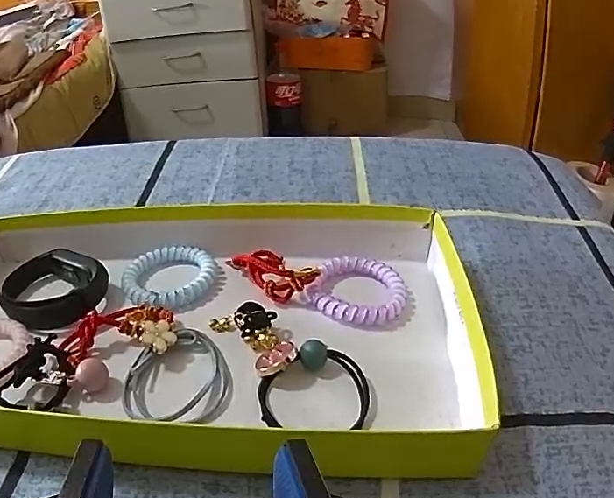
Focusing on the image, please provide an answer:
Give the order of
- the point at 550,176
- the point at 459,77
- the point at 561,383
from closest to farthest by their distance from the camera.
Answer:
1. the point at 561,383
2. the point at 550,176
3. the point at 459,77

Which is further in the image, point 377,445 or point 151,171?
point 151,171

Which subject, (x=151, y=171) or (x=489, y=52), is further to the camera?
(x=489, y=52)

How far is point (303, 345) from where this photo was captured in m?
0.24

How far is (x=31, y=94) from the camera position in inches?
41.11

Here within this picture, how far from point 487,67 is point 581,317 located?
3.905ft

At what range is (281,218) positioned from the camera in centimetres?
30.4

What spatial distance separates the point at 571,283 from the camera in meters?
0.30

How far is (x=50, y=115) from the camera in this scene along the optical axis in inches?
42.57

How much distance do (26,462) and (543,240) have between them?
32.5 centimetres

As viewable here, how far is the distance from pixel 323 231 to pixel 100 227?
0.435ft

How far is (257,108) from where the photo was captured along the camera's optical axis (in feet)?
4.70

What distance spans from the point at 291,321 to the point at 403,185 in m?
0.16

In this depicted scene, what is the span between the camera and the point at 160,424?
0.579ft

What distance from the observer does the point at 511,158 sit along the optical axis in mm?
428

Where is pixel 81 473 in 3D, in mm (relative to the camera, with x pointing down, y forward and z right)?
(44, 93, -44)

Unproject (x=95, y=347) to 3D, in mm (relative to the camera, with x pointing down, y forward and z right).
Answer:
(48, 249, -104)

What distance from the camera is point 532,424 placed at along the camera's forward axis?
0.22m

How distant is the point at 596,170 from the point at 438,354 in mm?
996

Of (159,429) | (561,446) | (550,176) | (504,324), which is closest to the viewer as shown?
(159,429)

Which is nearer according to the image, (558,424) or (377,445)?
(377,445)

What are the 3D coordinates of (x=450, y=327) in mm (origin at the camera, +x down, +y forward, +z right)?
(37, 259, 72)

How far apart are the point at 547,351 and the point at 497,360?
30 mm
